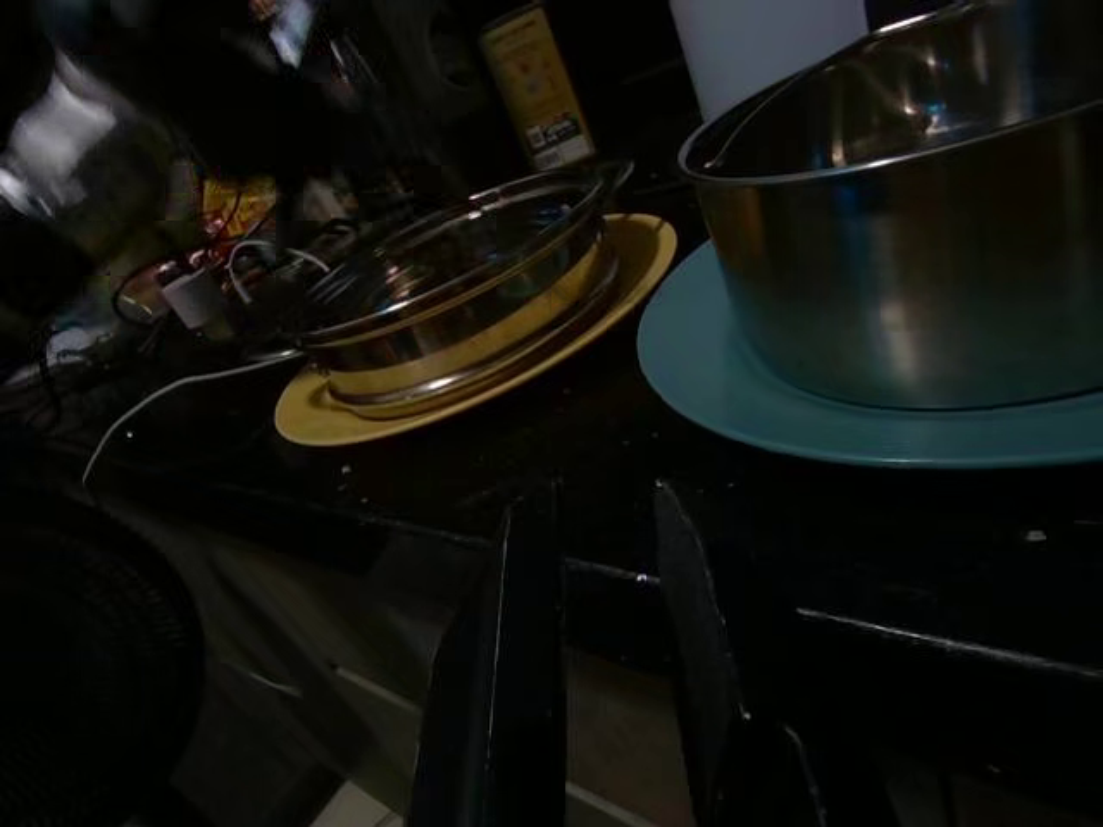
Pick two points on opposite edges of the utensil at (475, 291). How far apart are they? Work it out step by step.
Real size ≈ 13.5 cm
Edge pixels: (327, 372), (603, 222)
Size in the image = √((603 - 327)² + (372 - 222)²) = 314 px
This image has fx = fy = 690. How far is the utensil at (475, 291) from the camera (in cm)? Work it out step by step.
Distance from the camera = focal length · real size / size in the image = 690 · 13.5 / 314 = 29.7 cm
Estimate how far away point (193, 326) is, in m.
0.597
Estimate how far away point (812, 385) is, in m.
0.190
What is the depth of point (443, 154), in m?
0.632
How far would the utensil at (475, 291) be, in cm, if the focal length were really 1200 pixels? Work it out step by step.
Distance from the camera = focal length · real size / size in the image = 1200 · 13.5 / 314 = 51.6 cm
